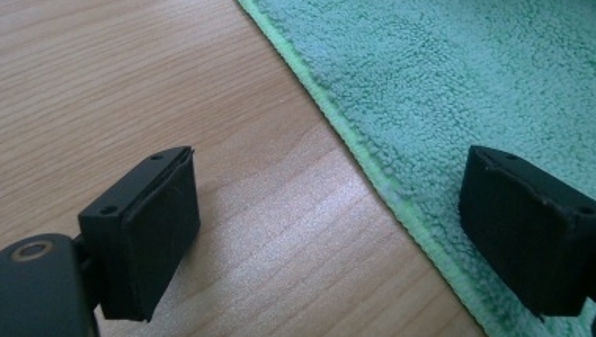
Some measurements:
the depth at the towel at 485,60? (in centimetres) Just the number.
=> 11.6
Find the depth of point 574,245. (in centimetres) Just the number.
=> 5.9
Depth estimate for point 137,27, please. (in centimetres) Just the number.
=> 13.8
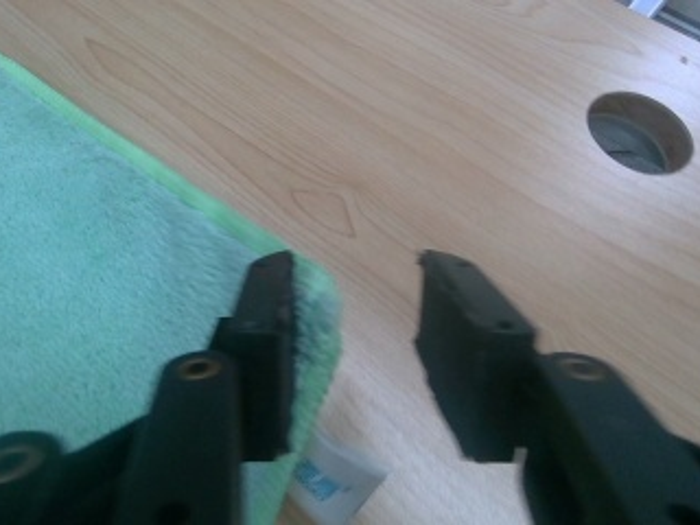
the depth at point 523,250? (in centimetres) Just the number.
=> 19.3
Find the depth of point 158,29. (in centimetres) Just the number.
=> 21.9
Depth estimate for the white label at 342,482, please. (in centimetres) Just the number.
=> 14.7
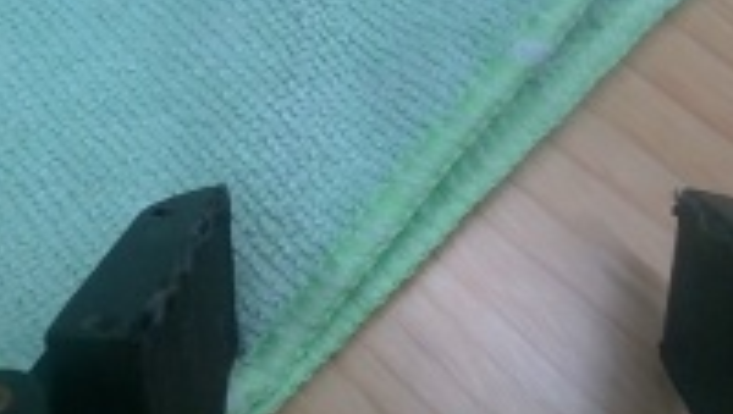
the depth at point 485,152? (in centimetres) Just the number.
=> 11.9
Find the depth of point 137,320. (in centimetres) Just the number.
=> 6.7
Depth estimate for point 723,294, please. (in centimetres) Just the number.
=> 8.0
